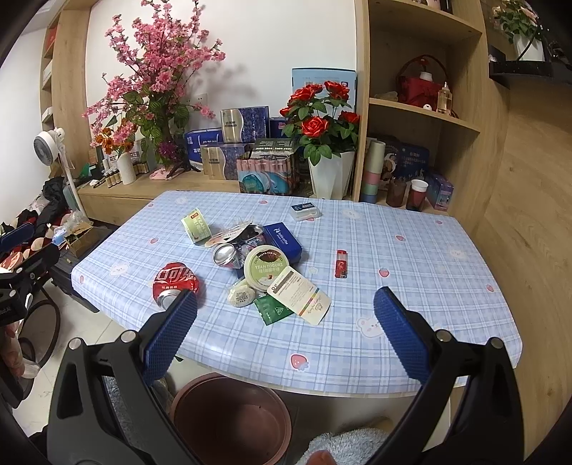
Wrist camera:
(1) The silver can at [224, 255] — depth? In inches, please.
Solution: About 16.4 inches.
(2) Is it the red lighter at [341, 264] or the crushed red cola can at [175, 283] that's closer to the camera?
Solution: The crushed red cola can.
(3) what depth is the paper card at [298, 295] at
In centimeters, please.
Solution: About 38.4 centimeters.
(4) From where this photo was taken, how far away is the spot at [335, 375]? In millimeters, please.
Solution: About 278 millimeters.
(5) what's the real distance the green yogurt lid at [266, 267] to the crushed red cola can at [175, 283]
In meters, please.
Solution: About 0.184 meters.
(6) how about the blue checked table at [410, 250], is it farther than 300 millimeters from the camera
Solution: Yes.
